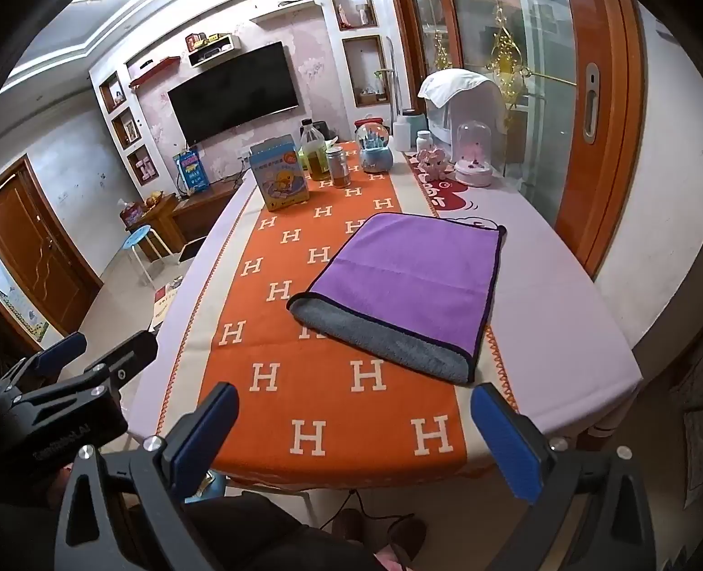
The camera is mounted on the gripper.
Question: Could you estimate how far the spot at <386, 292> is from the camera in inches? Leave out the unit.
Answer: 17.3

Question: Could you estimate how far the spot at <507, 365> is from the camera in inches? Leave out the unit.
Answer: 12.4

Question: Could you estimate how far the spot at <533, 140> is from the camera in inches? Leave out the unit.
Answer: 26.5

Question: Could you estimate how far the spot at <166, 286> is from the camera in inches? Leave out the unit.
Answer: 36.4

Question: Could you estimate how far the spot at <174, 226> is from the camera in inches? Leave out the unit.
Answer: 88.1

